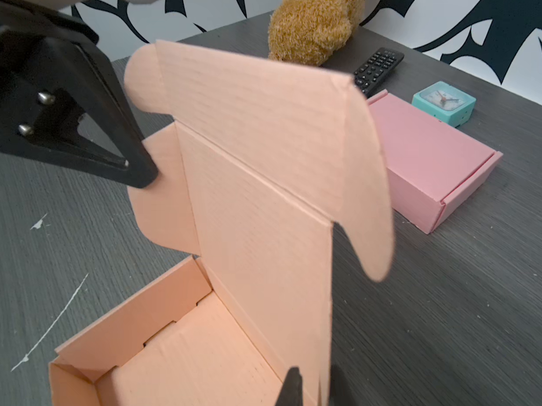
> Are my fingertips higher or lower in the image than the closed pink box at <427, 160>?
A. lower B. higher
A
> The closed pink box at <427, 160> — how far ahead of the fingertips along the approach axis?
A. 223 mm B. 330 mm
A
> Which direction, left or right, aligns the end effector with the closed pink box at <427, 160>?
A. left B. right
B
